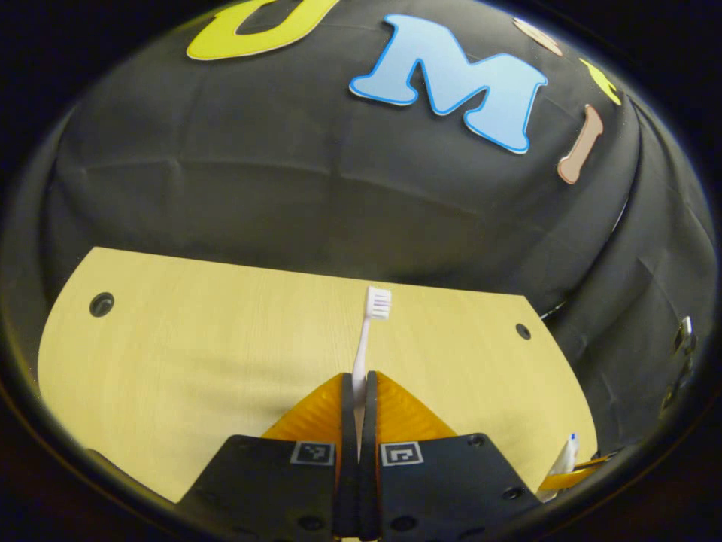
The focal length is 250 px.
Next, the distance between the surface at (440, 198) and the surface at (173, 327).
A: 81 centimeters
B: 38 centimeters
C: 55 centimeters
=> C
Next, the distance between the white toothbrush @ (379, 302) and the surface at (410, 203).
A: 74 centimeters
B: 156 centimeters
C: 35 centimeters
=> C
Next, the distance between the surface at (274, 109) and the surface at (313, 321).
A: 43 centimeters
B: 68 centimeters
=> A
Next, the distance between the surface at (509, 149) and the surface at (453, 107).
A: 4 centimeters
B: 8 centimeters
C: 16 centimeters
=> C
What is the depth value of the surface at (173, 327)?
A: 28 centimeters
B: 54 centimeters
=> A
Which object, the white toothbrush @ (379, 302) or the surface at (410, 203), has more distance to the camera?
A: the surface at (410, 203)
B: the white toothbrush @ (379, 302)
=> A
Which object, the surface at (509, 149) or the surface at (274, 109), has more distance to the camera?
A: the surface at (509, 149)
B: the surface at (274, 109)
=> A
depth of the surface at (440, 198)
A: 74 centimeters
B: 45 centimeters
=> B
